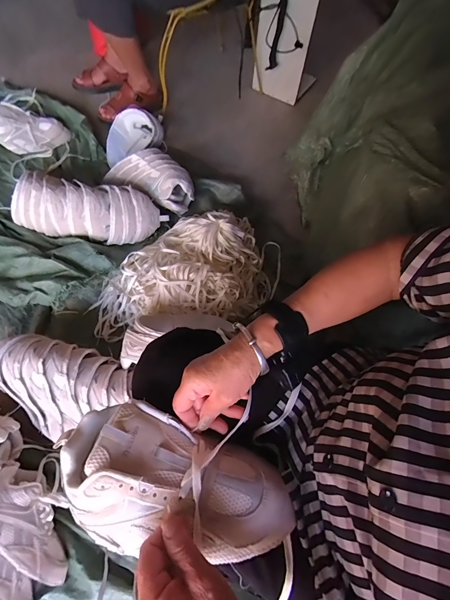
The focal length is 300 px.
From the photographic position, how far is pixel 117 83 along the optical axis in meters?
1.312

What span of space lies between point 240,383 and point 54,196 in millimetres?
793

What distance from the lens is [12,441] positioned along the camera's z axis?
25.77 inches

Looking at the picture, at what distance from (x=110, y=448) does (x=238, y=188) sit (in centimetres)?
91.5

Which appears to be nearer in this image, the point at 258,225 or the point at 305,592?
the point at 305,592

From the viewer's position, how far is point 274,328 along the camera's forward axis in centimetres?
33.0

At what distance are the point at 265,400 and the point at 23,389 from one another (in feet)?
1.768

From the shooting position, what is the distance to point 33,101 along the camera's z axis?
123.1cm

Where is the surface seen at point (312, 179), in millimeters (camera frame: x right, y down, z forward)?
(248, -344, 858)

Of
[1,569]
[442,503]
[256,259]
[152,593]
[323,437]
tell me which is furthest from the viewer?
[256,259]

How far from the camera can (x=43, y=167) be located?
1.082 meters

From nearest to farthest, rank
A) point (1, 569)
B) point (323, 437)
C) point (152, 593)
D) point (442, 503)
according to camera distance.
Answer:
point (442, 503), point (152, 593), point (323, 437), point (1, 569)

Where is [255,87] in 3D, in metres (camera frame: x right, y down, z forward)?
(0.154, -1.083, 1.540)

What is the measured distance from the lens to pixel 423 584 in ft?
0.608

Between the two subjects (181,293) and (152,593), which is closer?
(152,593)

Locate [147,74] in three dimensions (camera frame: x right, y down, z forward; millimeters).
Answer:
(-296, -864, 1154)

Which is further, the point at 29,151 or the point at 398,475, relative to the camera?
the point at 29,151

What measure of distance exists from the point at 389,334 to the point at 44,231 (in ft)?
3.335

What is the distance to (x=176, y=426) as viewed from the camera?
13.40 inches

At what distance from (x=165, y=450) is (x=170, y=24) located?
1.291m

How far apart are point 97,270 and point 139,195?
0.250 meters

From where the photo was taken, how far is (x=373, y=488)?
0.219m

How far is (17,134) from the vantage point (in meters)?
1.061
